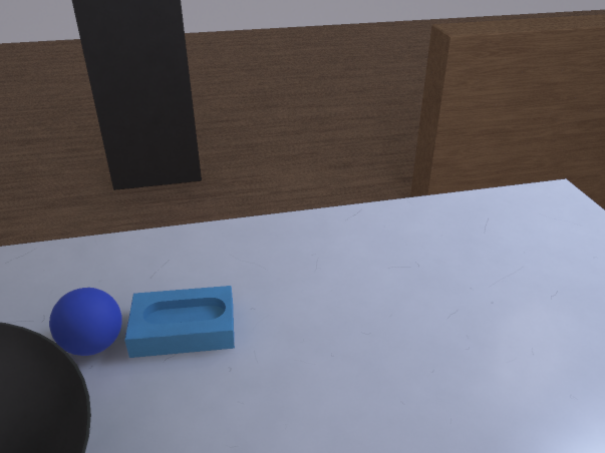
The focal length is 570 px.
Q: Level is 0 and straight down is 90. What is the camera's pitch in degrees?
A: 34
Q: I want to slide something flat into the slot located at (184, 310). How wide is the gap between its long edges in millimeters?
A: 30
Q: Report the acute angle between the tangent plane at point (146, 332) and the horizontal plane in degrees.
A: 1
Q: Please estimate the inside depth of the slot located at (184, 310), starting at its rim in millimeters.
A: 10
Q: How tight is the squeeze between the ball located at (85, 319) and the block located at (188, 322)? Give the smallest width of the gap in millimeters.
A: 5
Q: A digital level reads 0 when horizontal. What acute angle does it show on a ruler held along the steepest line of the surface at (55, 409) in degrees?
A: 49
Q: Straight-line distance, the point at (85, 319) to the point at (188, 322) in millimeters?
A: 82
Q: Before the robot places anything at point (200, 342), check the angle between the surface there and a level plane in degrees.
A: 90
